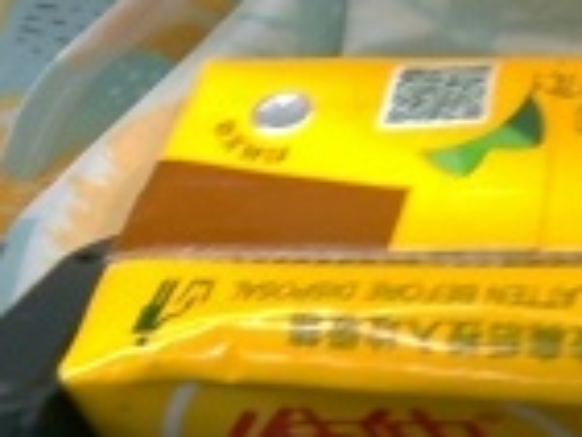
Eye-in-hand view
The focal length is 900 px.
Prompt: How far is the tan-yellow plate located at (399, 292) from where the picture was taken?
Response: No tan-yellow plate visible.

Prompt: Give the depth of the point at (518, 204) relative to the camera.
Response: 2.6 inches.

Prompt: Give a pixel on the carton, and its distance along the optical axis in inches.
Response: (526, 352), 2.2 inches

